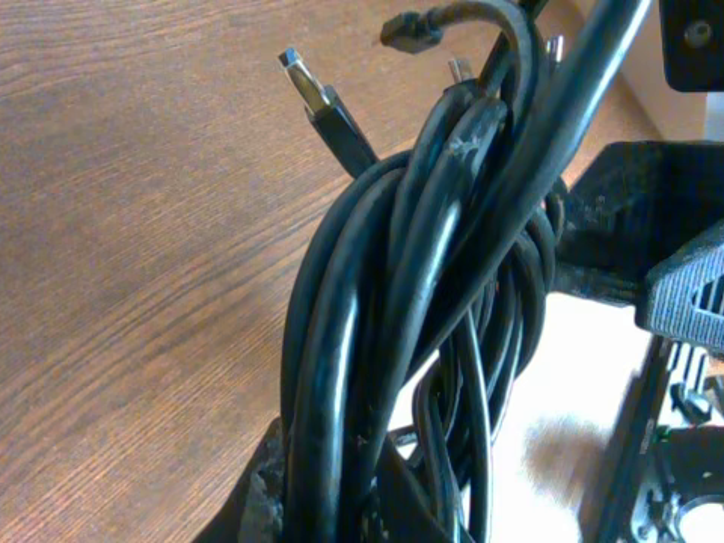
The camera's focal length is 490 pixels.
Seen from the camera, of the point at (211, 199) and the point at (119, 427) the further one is the point at (211, 199).
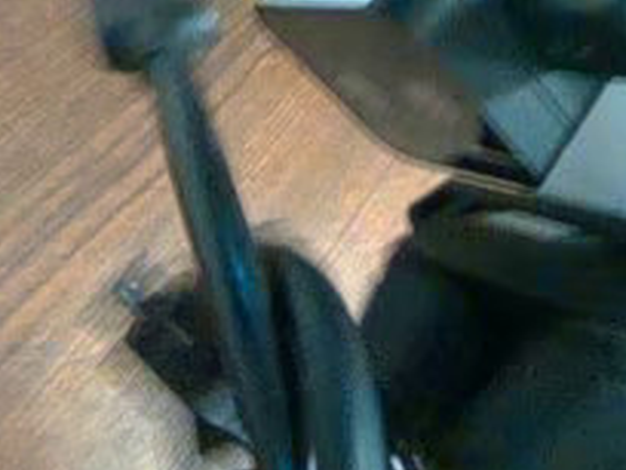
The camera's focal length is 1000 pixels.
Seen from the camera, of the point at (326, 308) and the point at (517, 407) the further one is the point at (517, 407).
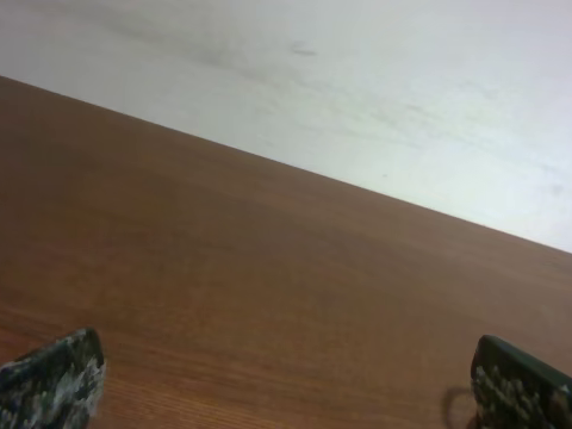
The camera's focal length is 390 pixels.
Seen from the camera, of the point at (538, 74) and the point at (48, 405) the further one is the point at (538, 74).
